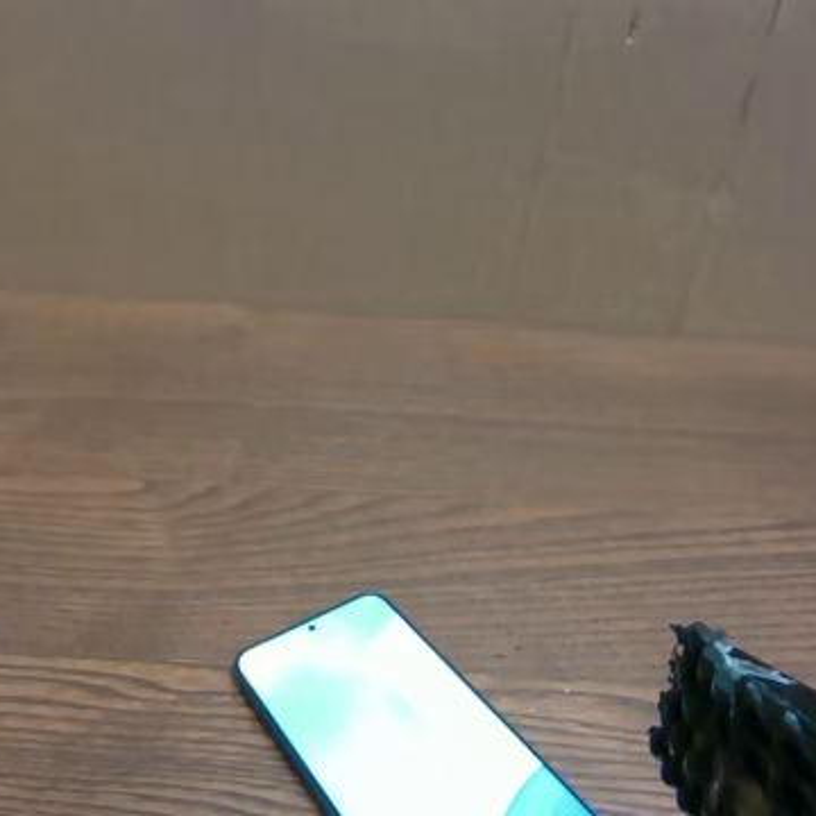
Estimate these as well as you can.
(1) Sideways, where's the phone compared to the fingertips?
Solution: 1.0 inches to the right.
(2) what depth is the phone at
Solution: 10.5 inches.
